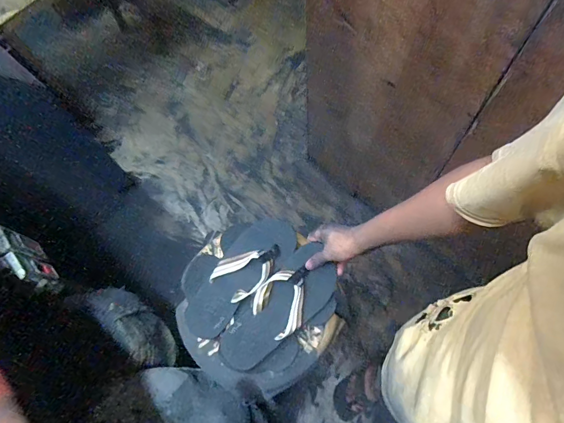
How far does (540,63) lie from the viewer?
2.120ft

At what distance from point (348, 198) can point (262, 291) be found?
3.167 feet

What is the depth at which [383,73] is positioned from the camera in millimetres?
890

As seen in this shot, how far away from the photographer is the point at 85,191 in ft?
4.777

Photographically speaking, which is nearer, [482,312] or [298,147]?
[482,312]

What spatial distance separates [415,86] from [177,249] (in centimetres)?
107.0

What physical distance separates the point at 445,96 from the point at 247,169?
964mm

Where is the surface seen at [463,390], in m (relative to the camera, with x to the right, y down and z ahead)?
(0.186, 0.183, 0.356)

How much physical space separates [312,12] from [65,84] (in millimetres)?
1273

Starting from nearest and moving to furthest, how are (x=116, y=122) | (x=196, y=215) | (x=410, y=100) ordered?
1. (x=410, y=100)
2. (x=196, y=215)
3. (x=116, y=122)

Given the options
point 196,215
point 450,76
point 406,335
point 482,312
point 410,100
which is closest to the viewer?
point 482,312

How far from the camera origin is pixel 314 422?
47.48 inches

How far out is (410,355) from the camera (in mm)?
484

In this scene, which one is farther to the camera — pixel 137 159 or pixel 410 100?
pixel 137 159

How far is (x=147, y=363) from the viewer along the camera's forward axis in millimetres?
755

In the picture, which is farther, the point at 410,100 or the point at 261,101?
the point at 261,101

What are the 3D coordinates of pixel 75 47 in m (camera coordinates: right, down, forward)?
(-0.995, -0.790, 1.682)

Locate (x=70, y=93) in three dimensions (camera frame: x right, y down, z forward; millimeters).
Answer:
(-956, -531, 1572)

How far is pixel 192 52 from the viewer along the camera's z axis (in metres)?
1.910

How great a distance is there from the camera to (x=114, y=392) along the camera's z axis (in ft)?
2.026

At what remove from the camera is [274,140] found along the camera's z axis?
1688mm

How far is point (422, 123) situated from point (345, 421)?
1.019 meters

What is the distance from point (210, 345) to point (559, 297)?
57.6 centimetres
